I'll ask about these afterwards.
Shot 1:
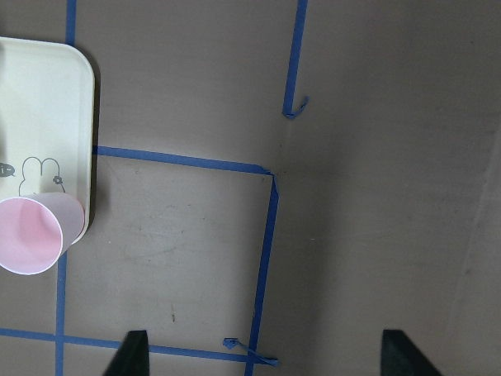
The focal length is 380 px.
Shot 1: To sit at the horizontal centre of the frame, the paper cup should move right.
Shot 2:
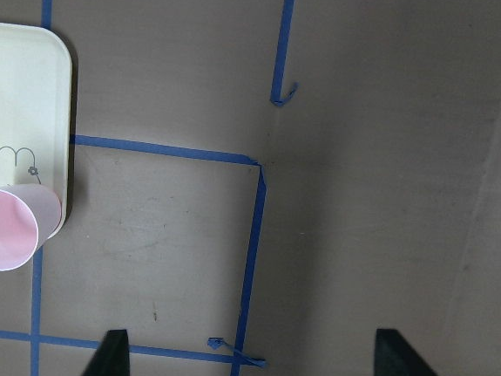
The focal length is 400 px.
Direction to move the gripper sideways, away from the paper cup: right.
